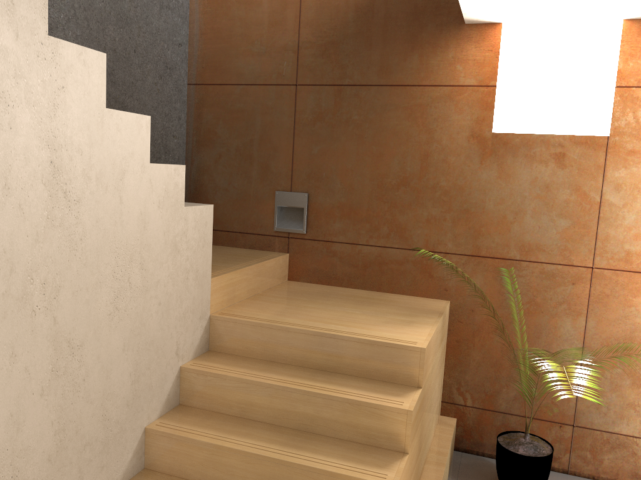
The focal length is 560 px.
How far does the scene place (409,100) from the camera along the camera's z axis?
3281mm

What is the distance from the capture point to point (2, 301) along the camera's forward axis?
1575 millimetres

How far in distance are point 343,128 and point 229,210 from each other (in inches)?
37.6

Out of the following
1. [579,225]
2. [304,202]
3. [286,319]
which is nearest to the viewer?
[286,319]

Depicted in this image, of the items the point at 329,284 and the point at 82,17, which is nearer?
the point at 82,17

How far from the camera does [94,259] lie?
191cm

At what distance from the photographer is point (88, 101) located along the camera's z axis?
1816 mm

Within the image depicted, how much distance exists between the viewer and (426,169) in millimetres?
3289

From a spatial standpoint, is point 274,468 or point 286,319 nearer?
point 274,468

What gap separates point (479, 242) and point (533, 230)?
304 millimetres

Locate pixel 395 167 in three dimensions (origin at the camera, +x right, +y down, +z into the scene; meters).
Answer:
(0.45, -0.44, 3.35)

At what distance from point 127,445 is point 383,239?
1871 millimetres

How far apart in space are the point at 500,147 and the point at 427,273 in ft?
2.77

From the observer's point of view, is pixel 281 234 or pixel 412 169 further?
pixel 281 234

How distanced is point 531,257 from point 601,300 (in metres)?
0.43

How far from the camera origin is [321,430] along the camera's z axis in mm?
2303

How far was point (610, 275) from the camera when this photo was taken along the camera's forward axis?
3.03 metres

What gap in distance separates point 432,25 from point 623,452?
2.64 metres

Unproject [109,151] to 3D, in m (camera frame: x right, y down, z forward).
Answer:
(-0.73, -0.31, 1.93)

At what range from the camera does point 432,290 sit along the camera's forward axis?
3.35 metres

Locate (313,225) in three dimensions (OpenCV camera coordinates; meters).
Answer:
(-0.05, -0.09, 3.56)

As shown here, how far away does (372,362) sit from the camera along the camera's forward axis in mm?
2465

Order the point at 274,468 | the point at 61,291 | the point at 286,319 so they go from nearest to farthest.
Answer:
the point at 61,291 < the point at 274,468 < the point at 286,319
